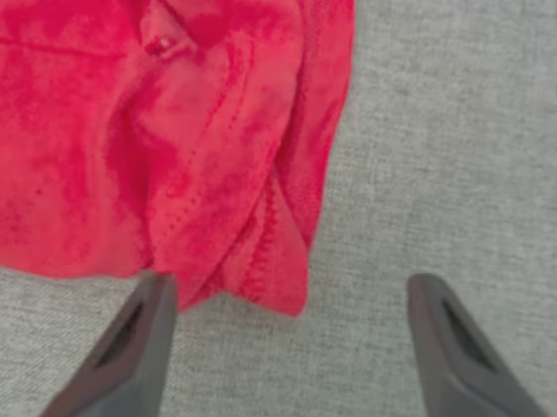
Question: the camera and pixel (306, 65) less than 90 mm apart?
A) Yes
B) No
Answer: B)

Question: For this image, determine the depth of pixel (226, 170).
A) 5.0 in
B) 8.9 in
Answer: A)

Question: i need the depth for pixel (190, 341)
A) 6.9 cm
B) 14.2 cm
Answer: B)

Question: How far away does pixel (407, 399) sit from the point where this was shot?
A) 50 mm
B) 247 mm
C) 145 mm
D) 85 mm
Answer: C)

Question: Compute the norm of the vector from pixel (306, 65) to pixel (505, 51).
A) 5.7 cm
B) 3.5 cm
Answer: A)

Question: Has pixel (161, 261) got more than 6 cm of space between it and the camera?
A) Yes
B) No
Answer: A)

